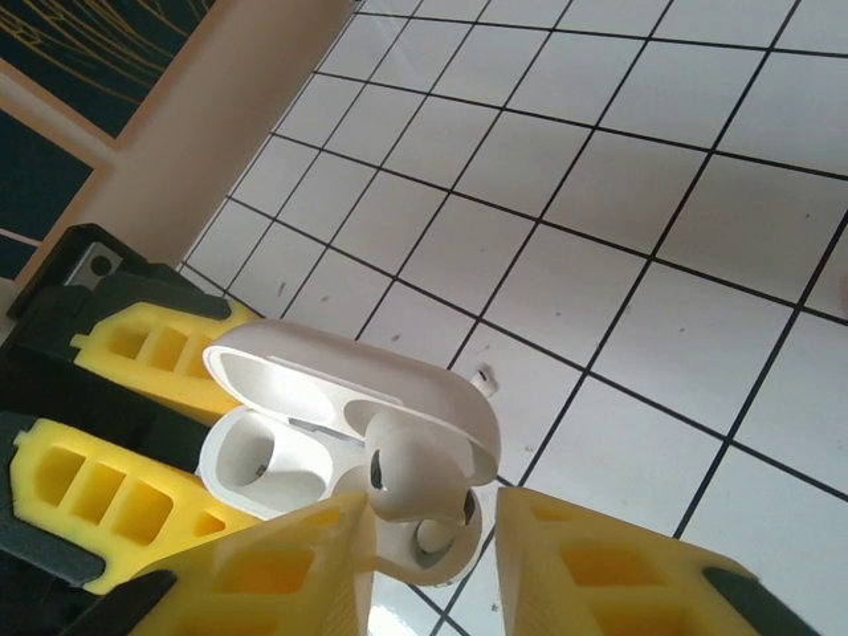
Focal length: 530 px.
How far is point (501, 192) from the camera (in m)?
0.479
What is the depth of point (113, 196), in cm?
63.7
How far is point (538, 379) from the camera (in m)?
0.398
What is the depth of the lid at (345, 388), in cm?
9.6
